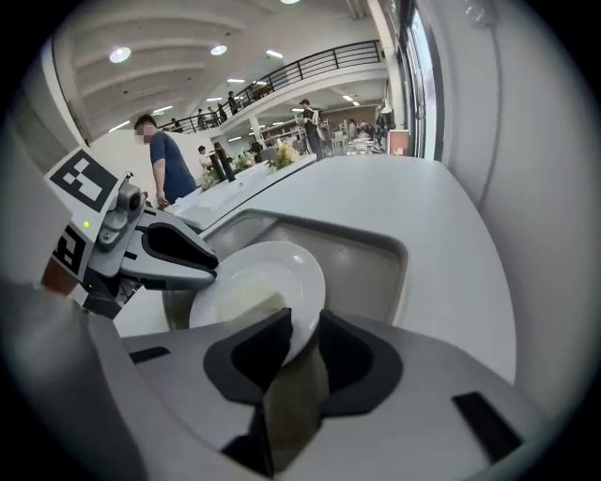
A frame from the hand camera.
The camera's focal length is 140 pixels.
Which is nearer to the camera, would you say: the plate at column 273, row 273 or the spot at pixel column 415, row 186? the plate at column 273, row 273
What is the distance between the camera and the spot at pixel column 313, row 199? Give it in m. about 0.333 meters
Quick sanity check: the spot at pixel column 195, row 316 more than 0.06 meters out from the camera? yep
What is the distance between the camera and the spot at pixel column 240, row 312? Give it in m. about 0.131 meters
